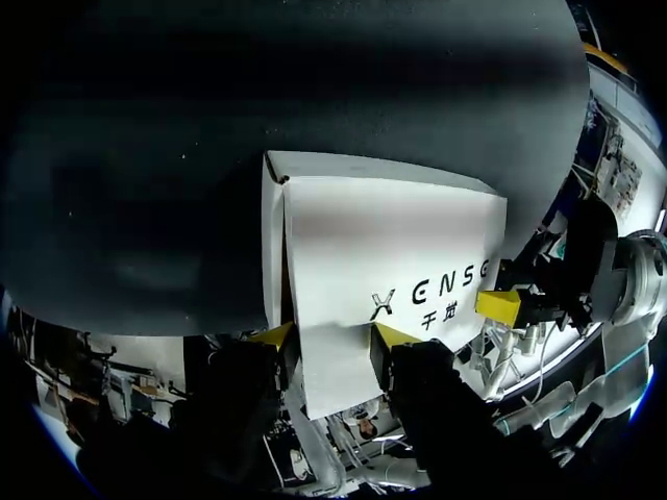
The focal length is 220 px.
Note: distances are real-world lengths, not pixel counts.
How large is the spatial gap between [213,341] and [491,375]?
1684mm

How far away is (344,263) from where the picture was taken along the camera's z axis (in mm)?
92

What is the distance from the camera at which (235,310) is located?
178 millimetres

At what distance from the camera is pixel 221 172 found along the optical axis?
10.1 centimetres

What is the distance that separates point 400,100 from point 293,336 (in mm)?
145

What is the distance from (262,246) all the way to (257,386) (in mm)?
99

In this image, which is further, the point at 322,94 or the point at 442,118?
the point at 442,118

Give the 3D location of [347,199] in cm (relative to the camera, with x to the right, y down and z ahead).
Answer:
(0.5, -1.8, 8.5)

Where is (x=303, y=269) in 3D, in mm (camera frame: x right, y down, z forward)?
(-12, 10, 85)

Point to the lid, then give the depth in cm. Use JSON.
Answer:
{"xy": [386, 250], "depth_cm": 10.1}

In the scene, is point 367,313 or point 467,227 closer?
point 367,313

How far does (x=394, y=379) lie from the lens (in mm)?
70

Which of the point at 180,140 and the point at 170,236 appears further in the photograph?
the point at 170,236

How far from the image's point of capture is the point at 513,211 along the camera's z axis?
274 mm

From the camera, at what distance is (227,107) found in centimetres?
8.0

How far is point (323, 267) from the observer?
89mm

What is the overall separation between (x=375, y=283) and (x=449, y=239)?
6.2cm

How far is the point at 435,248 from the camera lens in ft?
0.390
